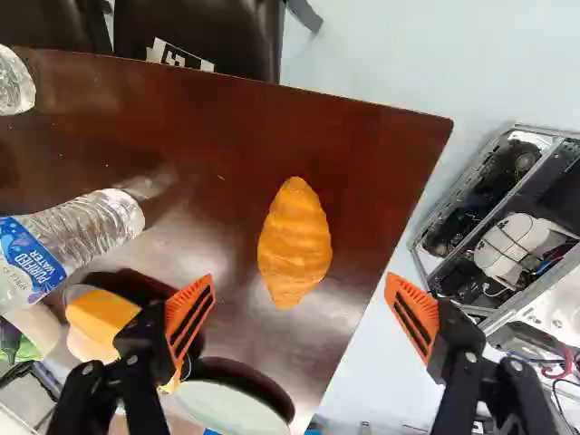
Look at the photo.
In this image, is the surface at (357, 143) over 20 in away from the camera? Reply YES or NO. NO.
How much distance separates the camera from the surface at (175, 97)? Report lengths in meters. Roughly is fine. 0.18
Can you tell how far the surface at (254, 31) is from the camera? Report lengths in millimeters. 424
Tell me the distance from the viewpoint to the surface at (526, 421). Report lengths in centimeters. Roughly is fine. 8
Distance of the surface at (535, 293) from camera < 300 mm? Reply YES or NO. NO.
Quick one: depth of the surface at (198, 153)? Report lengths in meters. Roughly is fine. 0.20
